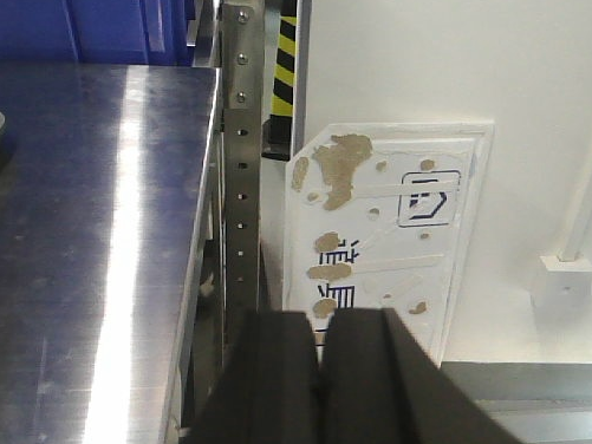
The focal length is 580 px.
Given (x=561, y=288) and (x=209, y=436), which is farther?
(x=561, y=288)

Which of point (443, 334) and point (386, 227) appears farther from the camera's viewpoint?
point (443, 334)

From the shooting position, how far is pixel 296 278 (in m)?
0.962

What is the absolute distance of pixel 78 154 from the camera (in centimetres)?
42.1

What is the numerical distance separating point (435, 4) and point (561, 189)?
38.9 centimetres

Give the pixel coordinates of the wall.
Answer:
(474, 34)

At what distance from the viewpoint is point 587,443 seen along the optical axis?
1.254m

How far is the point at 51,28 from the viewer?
562 millimetres

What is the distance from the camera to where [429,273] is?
1002 millimetres

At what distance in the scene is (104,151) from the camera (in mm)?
426

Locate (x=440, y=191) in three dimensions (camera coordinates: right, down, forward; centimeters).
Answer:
(23.0, -4.8, 92.1)

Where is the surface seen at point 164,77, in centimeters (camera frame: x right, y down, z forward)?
(-12.4, -13.8, 55.4)

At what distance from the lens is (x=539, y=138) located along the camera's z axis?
90.0cm

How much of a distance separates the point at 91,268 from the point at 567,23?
0.754 metres

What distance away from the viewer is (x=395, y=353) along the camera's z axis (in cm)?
9.3

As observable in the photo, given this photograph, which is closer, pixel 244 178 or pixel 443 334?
pixel 244 178

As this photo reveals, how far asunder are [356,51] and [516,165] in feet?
1.071

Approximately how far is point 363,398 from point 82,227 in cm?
29.7
